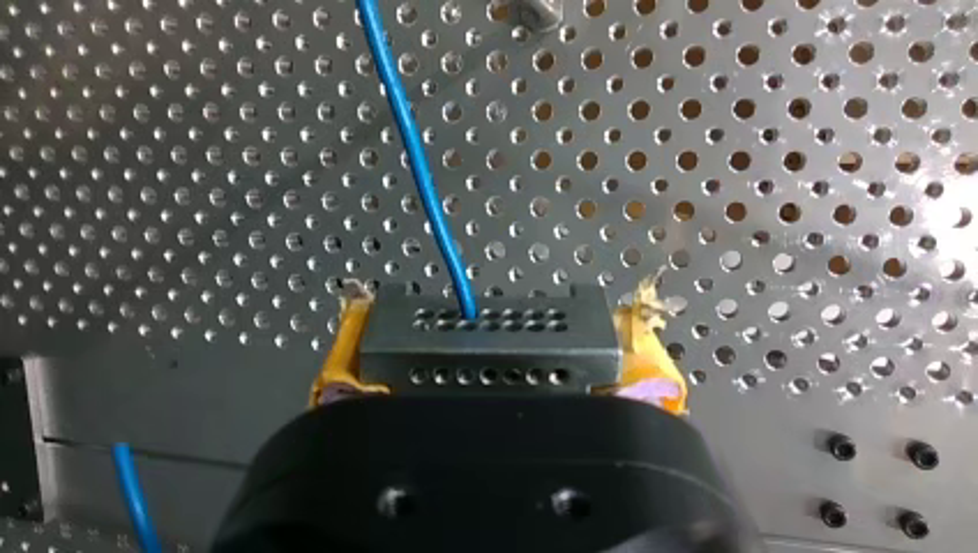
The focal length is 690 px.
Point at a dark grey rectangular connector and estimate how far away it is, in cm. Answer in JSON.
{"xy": [538, 344], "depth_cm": 11.2}
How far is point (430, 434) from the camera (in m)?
0.08
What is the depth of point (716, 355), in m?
0.29
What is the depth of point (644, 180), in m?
0.29
